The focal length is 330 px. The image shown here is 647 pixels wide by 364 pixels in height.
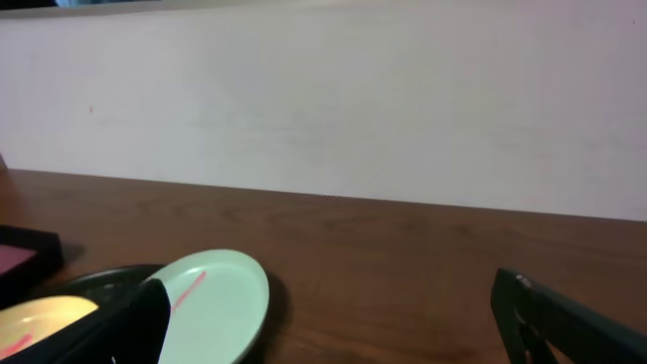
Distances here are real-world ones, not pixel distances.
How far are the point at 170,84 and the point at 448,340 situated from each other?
2.123 ft

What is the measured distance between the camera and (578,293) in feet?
1.366

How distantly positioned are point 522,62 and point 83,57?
826 millimetres

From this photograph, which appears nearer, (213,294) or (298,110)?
(213,294)

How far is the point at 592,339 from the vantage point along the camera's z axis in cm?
6.1

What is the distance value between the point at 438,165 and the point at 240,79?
0.400 m

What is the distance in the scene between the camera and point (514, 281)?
0.085 m

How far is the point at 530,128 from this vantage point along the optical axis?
21.02 inches

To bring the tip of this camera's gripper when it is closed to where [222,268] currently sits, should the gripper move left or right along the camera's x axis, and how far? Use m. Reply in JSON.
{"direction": "left", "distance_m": 0.128}

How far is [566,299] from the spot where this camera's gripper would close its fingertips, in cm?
6.0

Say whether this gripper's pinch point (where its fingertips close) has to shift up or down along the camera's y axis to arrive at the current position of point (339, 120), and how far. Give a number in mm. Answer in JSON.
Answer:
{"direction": "up", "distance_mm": 145}

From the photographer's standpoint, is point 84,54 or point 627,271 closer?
point 627,271

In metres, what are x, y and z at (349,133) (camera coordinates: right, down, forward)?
(0.053, -0.087, 0.610)

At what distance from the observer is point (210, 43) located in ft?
1.967

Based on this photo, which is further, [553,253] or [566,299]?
[553,253]

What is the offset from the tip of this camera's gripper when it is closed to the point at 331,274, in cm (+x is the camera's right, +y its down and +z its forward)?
(1.5, 9.8, 37.1)

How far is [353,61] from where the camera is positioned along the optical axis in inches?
21.87

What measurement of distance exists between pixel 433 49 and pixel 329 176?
0.960ft

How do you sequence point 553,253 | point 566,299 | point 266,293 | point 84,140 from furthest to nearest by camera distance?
point 84,140 > point 553,253 > point 266,293 > point 566,299

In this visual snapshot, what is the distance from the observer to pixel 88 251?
0.532 m

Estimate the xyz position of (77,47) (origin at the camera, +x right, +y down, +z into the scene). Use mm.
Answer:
(-501, -275, 669)

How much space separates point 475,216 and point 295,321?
0.378 metres

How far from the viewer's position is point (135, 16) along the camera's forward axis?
611 millimetres

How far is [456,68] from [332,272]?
374mm

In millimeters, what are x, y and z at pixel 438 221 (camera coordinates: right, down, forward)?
(206, 72, 574)

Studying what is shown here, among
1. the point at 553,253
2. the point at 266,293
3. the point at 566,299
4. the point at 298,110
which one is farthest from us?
the point at 298,110

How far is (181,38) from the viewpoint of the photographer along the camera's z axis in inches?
23.97
